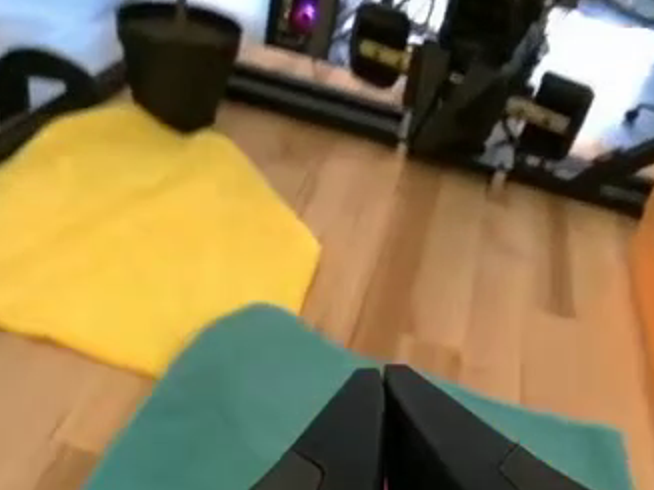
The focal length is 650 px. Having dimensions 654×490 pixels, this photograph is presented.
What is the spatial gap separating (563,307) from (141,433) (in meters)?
0.359

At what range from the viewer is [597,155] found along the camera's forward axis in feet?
2.582

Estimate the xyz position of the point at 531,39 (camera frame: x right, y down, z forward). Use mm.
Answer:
(157, -158, 510)

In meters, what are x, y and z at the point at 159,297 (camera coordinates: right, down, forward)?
(-0.118, 0.037, 0.451)

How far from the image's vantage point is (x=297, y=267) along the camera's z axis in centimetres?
50.8

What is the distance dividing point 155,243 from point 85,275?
63 mm

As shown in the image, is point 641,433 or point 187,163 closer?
point 641,433

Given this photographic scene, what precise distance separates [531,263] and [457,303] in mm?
111

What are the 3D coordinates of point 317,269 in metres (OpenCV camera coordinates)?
(-0.008, 0.019, 0.516)

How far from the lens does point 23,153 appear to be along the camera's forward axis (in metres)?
0.563

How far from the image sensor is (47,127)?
1.994 ft

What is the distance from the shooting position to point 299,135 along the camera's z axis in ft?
2.311

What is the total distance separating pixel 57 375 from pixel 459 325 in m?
0.287

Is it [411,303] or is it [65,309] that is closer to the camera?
[65,309]

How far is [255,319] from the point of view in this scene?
447 millimetres

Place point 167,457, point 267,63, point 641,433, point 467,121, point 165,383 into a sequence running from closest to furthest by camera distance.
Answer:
point 167,457 → point 165,383 → point 641,433 → point 467,121 → point 267,63

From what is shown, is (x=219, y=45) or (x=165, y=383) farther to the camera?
(x=219, y=45)

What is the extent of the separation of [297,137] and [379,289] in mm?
250

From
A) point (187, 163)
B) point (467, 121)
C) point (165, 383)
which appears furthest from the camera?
point (187, 163)

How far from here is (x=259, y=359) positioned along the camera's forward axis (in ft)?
1.379

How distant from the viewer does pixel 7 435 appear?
340mm

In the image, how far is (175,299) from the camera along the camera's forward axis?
17.82 inches

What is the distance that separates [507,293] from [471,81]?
179 millimetres
